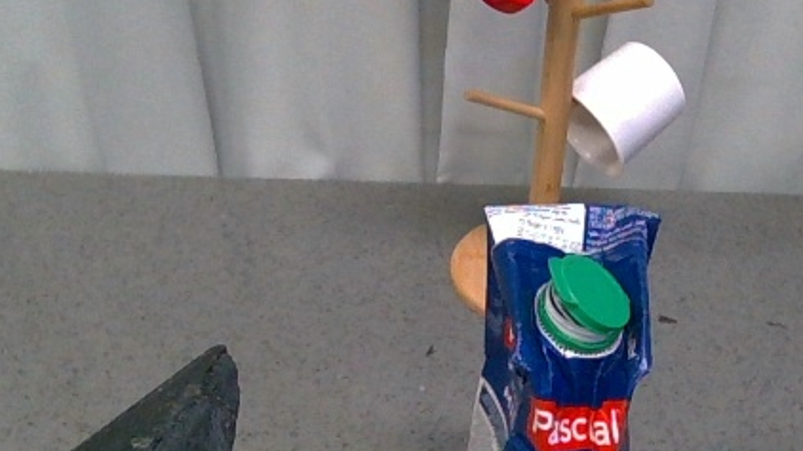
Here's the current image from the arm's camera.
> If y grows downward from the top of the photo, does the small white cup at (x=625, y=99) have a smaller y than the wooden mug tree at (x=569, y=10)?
no
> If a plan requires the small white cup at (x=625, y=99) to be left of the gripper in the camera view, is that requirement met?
no
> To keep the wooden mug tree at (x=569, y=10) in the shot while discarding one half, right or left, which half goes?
left
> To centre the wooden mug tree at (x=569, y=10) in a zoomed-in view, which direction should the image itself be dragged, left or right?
left
